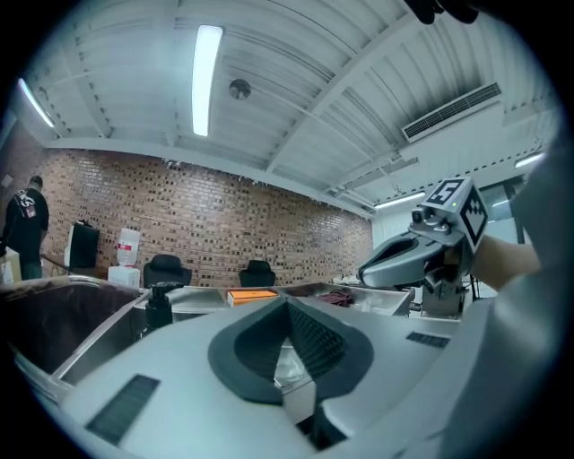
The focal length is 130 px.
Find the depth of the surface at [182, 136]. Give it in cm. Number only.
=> 261.0
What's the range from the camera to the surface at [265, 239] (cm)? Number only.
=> 346.1
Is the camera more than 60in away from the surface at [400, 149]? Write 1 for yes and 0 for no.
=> 1
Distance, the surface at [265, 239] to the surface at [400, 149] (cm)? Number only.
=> 394.4
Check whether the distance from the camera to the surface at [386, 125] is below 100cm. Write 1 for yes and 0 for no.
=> 0
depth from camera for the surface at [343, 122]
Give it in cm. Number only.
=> 236.3
